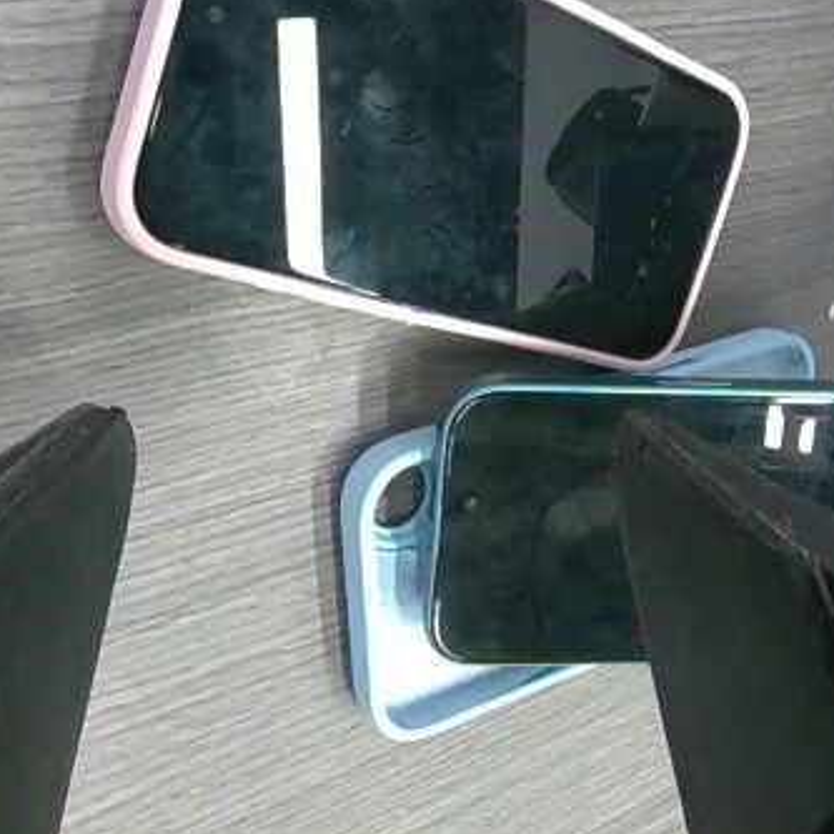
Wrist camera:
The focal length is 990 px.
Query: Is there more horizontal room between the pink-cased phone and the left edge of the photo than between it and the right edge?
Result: No
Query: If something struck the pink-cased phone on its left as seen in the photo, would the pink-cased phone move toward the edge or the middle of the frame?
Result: The middle
